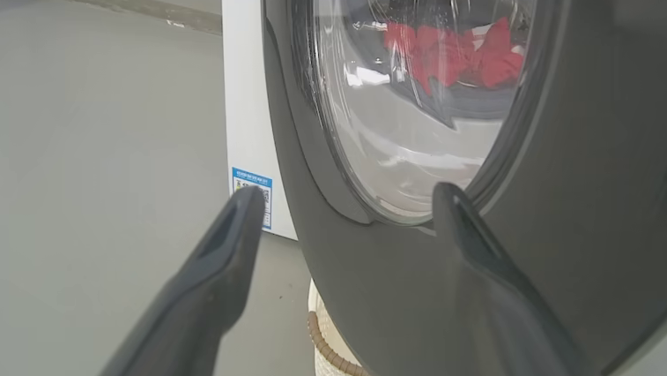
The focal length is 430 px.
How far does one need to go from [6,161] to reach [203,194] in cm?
38.2

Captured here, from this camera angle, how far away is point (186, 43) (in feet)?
4.035

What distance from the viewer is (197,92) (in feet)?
3.430

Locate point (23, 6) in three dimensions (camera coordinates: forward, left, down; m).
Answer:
(1.380, 1.053, -0.607)

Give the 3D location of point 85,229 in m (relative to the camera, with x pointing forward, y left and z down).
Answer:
(0.704, 0.395, 0.065)

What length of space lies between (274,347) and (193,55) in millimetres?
884

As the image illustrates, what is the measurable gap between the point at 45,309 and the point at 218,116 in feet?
1.662

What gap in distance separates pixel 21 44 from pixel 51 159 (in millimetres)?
603

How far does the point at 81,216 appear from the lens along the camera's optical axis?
71.8 cm

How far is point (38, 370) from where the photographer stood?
53.4cm

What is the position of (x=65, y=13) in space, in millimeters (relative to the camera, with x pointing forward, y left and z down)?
(1355, 887, -570)

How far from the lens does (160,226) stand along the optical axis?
28.47 inches

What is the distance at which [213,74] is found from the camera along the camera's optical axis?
43.63 inches

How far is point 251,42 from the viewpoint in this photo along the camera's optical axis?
505 millimetres

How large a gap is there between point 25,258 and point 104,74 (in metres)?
0.595

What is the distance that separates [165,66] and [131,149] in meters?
0.375

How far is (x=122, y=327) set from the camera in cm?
58.8

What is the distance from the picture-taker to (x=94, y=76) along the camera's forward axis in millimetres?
1065
